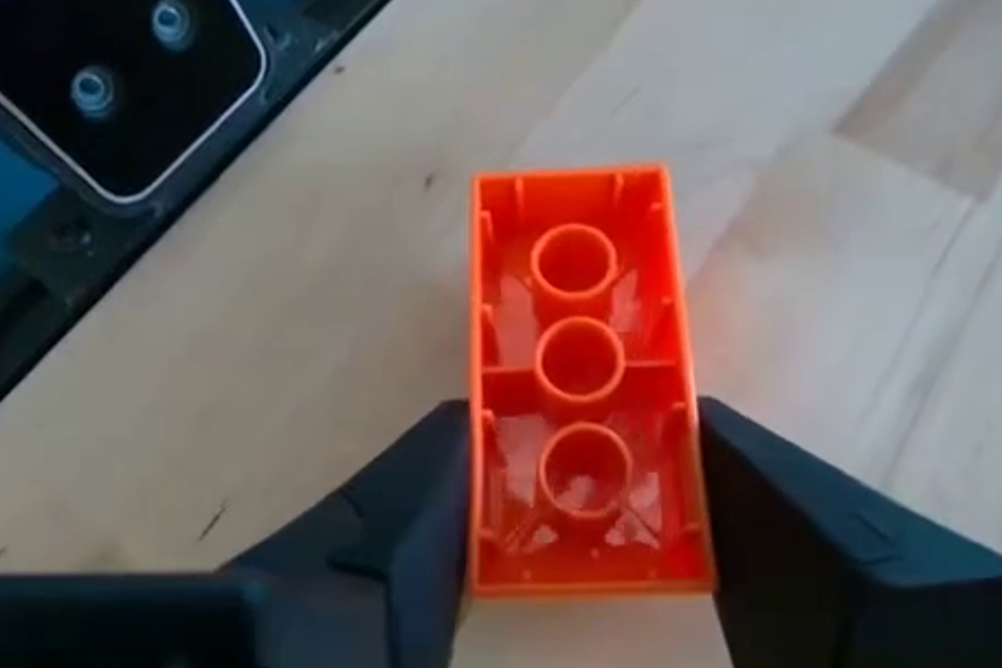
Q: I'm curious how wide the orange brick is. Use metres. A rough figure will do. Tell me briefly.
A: That'd be about 0.03 m.
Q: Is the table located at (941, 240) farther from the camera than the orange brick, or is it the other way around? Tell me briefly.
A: It's the table.
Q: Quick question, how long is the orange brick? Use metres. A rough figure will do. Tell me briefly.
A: I'd say 0.06 m.
